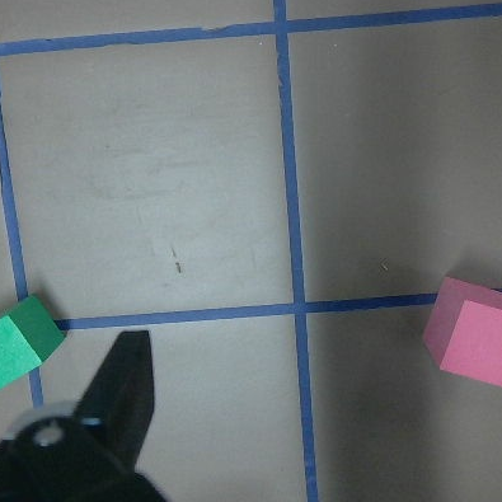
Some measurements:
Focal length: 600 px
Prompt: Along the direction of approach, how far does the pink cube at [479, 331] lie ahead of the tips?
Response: 10.9 in

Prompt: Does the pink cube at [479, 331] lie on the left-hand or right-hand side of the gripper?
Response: right

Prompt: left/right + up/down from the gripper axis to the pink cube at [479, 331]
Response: 5.1 in right; 4.9 in down

